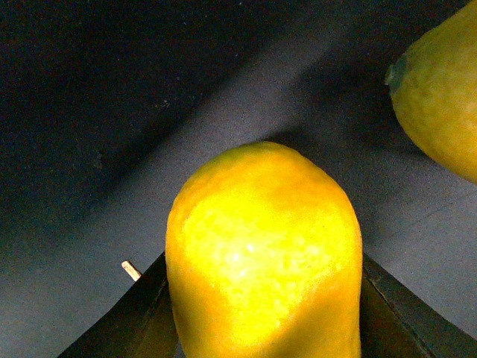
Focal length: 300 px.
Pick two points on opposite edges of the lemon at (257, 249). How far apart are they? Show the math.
True size ≈ 4.7 cm
Endpoints: (165, 249), (361, 249)
Size in pixels = 361 - 165 = 196 px
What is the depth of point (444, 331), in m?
0.062
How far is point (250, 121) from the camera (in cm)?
10.8
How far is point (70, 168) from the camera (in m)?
0.121
